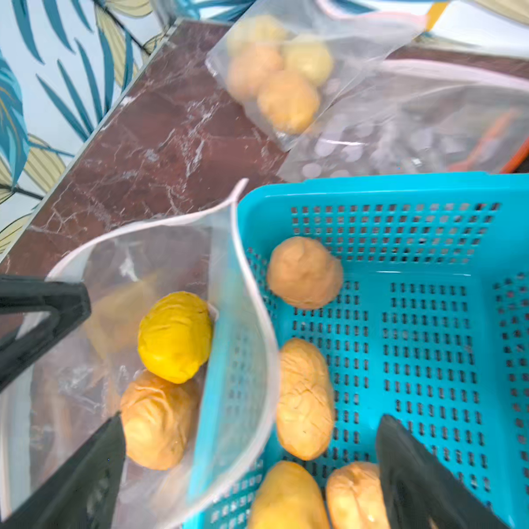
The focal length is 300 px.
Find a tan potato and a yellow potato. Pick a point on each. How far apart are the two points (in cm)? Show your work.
Tan potato: at (304, 410), depth ≈ 24.1 cm
Yellow potato: at (304, 270), depth ≈ 26.8 cm
Difference in the image plane ≈ 10.5 cm
Depth difference = 26.8 - 24.1 = 2.7 cm
Distance = sqrt(difference in the image plane^2 + depth difference^2) = sqrt(10.5^2 + 2.7^2) = 10.8 cm
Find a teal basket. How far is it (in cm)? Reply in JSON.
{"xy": [480, 333], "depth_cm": 27.8}
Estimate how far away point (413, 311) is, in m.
0.30
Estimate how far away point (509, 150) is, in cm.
30.3
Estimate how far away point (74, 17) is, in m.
0.52
